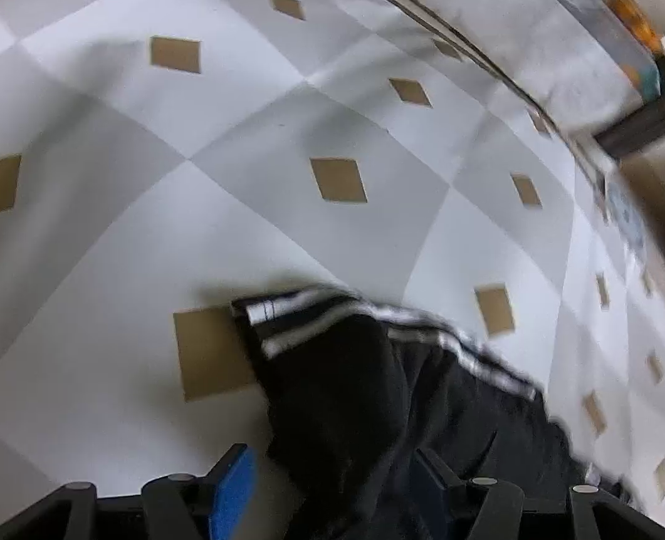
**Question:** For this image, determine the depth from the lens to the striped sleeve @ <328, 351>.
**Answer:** Maybe 22.2 centimetres.

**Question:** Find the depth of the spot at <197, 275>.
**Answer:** Roughly 23.1 centimetres.

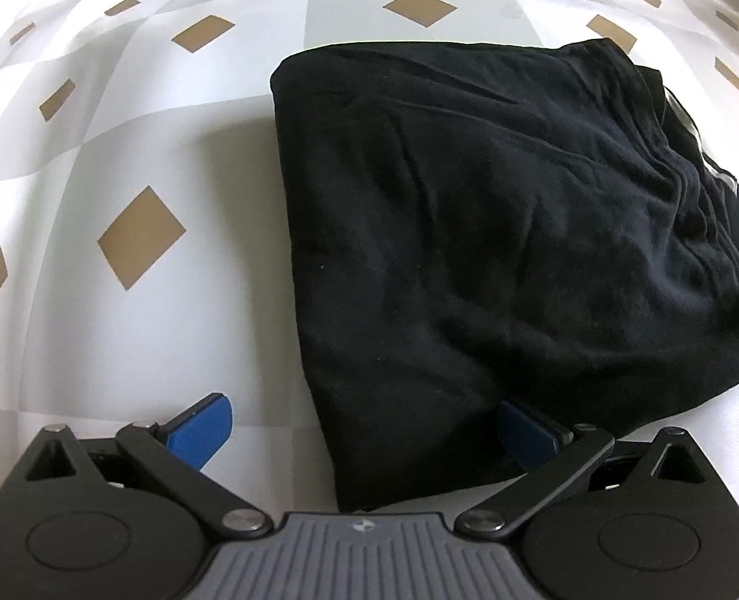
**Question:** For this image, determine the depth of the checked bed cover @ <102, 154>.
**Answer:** Maybe 20.5 centimetres.

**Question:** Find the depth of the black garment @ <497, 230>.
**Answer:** Roughly 15.2 centimetres.

